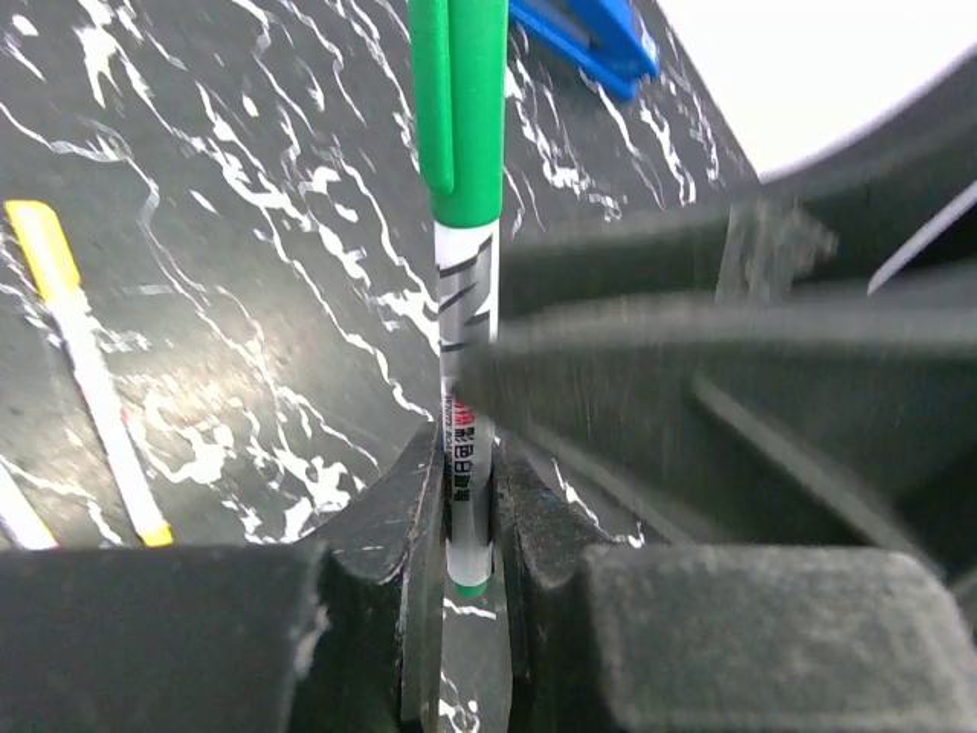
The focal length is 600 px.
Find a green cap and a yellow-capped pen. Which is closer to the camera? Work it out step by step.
Green cap: pixel (460, 37), depth ≈ 7.1 cm
Yellow-capped pen: pixel (35, 222), depth ≈ 22.3 cm
Depths: 7.1 < 22.3
Closer: green cap
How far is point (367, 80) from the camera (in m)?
0.335
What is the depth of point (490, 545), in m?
0.134
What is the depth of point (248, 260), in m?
0.276
